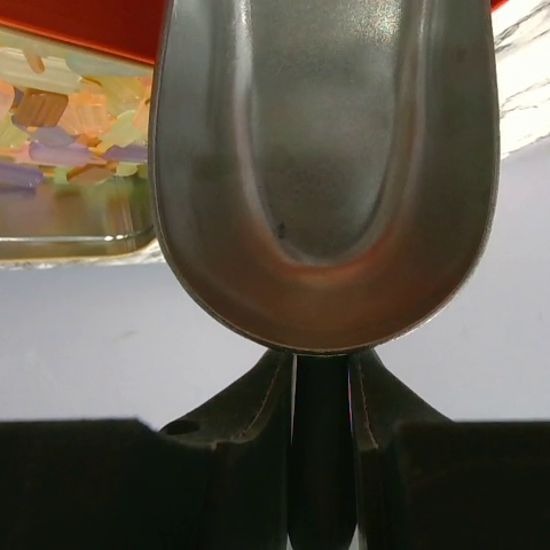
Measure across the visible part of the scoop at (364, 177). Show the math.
Real span ≈ 7.5 cm
Edges: (151, 177), (496, 177)
Apparent span = 496 - 151 = 345 px
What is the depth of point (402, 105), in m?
0.112
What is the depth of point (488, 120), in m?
0.100
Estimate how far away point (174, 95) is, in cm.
9.3
